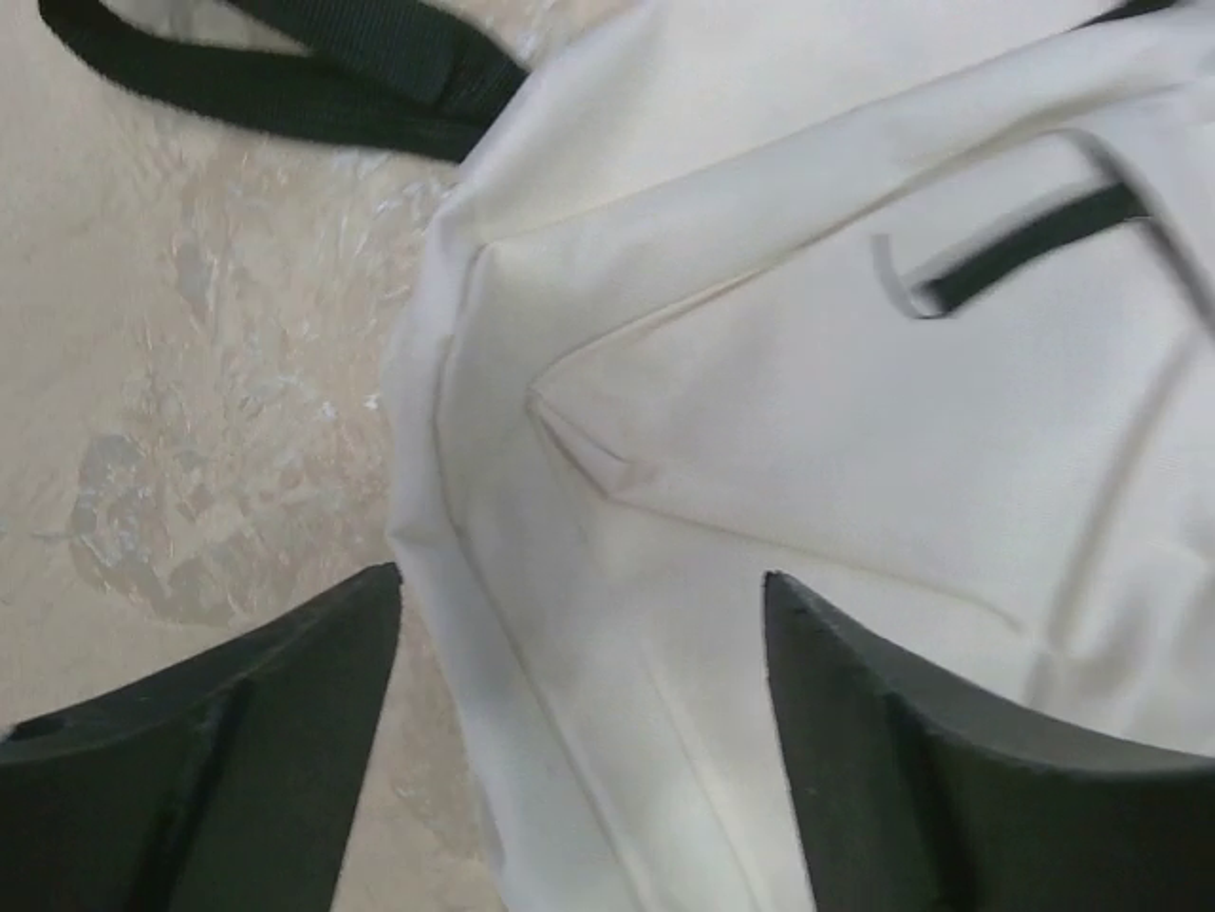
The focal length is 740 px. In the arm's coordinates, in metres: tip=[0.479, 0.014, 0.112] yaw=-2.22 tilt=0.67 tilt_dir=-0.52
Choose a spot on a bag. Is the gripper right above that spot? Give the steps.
Bag: at (824, 293)
Going straight down, the gripper lands at: (611, 507)
Offset right in the picture ≈ 0.057 m
Offset up in the picture ≈ 0.060 m
Picture right, in the arm's axes = (cos(yaw), sin(yaw)) = (cos(-2.22), sin(-2.22)) = (-0.605, -0.797)
Picture up, in the arm's axes = (-sin(yaw), cos(yaw)) = (0.797, -0.605)
Move = offset right * picture right + offset up * picture up = 0.057 * (-0.605, -0.797) + 0.060 * (0.797, -0.605) = (0.013, -0.082) m
Goal = tip + move = (0.479, 0.014) + (0.013, -0.082) = (0.492, -0.068) m
Distance to move = sqrt(0.013^2 + (-0.082)^2) = 0.083 m
Lined up (within 0.02 m)? 0.083 >= 0.02, so no
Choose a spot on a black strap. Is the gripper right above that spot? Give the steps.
Black strap: at (399, 75)
Going straight down, the gripper lands at: (611, 507)
Offset right in the picture ≈ -0.063 m
Offset up in the picture ≈ 0.121 m
Picture right, in the arm's axes = (cos(yaw), sin(yaw)) = (cos(-2.22), sin(-2.22)) = (-0.605, -0.797)
Picture up, in the arm's axes = (-sin(yaw), cos(yaw)) = (0.797, -0.605)
Move = offset right * picture right + offset up * picture up = -0.063 * (-0.605, -0.797) + 0.121 * (0.797, -0.605) = (0.135, -0.023) m
Goal = tip + move = (0.479, 0.014) + (0.135, -0.023) = (0.614, -0.009) m
Distance to move = sqrt(0.135^2 + (-0.023)^2) = 0.137 m
Lined up (within 0.02 m)? 0.137 >= 0.02, so no
